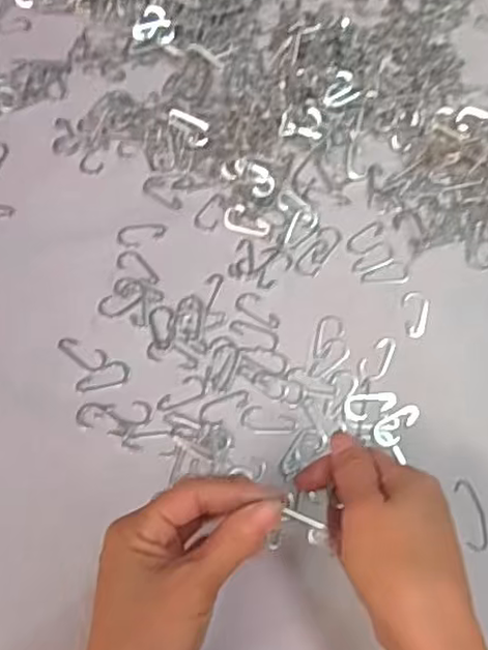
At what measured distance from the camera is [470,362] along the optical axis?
1.573 feet

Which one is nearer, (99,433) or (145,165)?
(99,433)

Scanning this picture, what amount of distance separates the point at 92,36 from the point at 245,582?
0.471 meters

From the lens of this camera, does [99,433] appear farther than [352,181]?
No

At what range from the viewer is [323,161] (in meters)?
0.549

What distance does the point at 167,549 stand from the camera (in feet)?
1.008

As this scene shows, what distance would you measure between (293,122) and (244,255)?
0.405 feet

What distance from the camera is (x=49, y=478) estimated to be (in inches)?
16.11

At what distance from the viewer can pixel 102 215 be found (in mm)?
507

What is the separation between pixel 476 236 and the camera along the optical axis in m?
0.526

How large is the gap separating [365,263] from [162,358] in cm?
17.0

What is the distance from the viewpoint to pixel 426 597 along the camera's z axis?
27.5cm

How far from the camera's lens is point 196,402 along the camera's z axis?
1.445 ft

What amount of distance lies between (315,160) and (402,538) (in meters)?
0.341

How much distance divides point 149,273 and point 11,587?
0.229 metres

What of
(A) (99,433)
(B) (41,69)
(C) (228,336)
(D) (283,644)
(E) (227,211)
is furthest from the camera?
(B) (41,69)

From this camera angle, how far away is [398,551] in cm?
28.8

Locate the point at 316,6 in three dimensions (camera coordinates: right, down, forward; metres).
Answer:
(0.065, -0.289, 0.637)

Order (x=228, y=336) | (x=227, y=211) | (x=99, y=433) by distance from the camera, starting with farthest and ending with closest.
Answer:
(x=227, y=211) → (x=228, y=336) → (x=99, y=433)

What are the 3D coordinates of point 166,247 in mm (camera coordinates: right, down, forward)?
(-58, -57, 498)

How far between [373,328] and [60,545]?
25.7 cm

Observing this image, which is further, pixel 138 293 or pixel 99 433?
pixel 138 293

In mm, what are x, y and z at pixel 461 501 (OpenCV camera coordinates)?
(137, 112, 428)
